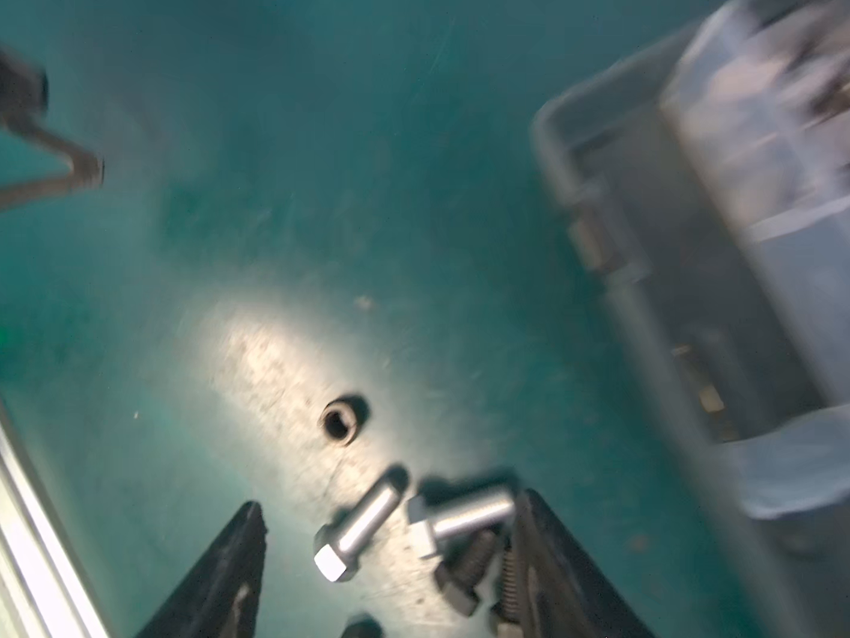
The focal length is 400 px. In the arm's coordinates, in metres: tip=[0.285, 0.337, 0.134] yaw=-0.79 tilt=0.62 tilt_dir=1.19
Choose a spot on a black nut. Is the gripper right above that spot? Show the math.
Black nut: at (340, 419)
Where the gripper would land: (436, 434)
Offset right in the picture: about -0.051 m
Offset up in the picture: about 0.004 m
Picture right, in the arm's axes = (cos(yaw), sin(yaw)) = (cos(-0.79), sin(-0.79)) = (0.704, -0.710)
Picture up, in the arm's axes = (-sin(yaw), cos(yaw)) = (0.710, 0.704)
Move = offset right * picture right + offset up * picture up = -0.051 * (0.704, -0.710) + 0.004 * (0.710, 0.704) = (-0.033, 0.039) m
Target = tip + move = (0.285, 0.337) + (-0.033, 0.039) = (0.252, 0.376) m
Length of the move = sqrt((-0.033)^2 + 0.039^2) = 0.051 m
Lined up (within 0.02 m)? 0.051 >= 0.02, so no
